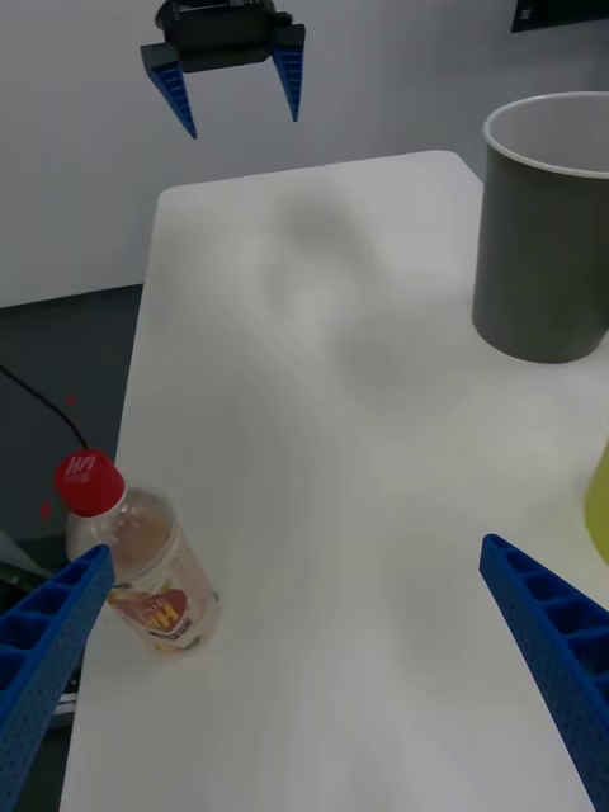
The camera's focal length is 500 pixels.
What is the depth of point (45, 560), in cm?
108.4
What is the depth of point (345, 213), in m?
0.871
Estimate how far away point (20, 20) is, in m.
1.428
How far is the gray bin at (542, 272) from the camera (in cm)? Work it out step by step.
True span ≈ 28.5 cm
Edges: (541, 97), (541, 360)
Span in the image = 360 - 97 = 263 px
Distance from the camera = focal length × true span / span in the image = 500 × 28.5 / 263 = 54.2 cm
